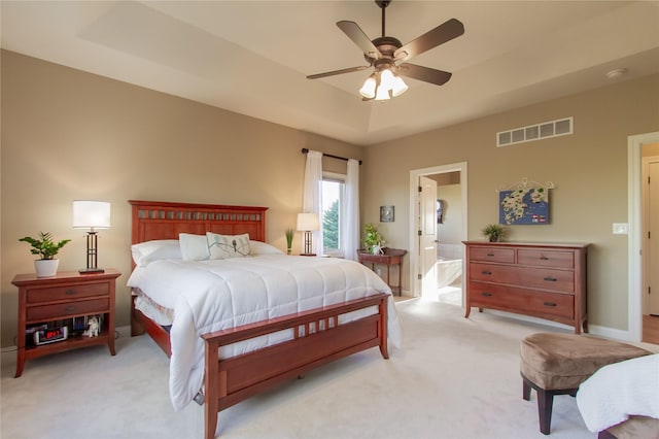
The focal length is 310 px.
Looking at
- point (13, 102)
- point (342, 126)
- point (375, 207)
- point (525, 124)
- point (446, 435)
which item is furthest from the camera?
point (375, 207)

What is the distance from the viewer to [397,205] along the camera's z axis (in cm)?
580

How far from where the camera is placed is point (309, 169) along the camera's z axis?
5.36 metres

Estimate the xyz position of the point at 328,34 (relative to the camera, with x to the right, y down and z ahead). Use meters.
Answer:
(-0.01, -1.91, 3.24)

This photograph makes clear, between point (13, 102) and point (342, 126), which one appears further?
point (342, 126)

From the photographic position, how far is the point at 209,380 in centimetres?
183

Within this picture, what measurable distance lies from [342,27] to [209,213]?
2.98 m

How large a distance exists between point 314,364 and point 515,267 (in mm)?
2835

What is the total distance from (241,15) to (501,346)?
4.20 meters

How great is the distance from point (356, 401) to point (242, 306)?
1.06 m

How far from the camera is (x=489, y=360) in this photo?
2928mm

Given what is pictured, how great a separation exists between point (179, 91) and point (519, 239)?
15.8ft

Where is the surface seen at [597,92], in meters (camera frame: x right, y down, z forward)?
(3.12, -1.48, 3.64)

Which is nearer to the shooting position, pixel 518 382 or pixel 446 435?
pixel 446 435

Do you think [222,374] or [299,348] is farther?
[299,348]

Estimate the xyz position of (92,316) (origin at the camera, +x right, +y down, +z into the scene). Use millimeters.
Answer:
(-2314, 949, 3055)

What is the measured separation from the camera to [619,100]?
138 inches

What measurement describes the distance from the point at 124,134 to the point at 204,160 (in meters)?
0.95

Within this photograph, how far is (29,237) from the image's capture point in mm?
2998

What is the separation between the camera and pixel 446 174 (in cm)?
775

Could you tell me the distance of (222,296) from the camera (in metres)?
2.04

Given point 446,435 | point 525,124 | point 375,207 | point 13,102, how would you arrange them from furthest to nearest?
1. point 375,207
2. point 525,124
3. point 13,102
4. point 446,435

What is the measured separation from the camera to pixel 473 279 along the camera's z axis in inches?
165
